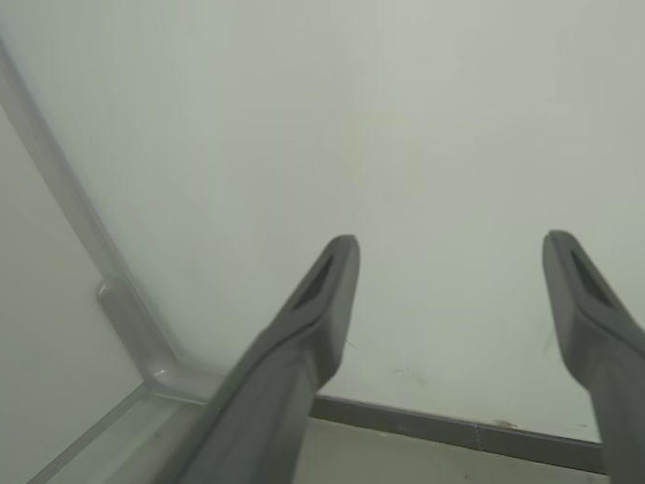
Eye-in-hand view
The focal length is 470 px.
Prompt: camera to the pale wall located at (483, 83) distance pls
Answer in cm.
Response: roughly 33.1 cm

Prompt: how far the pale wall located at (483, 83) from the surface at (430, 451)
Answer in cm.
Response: roughly 47.2 cm

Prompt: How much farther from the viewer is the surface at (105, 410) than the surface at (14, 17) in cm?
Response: roughly 14.4 cm

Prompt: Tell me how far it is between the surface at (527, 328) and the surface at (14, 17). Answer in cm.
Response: roughly 67.4 cm

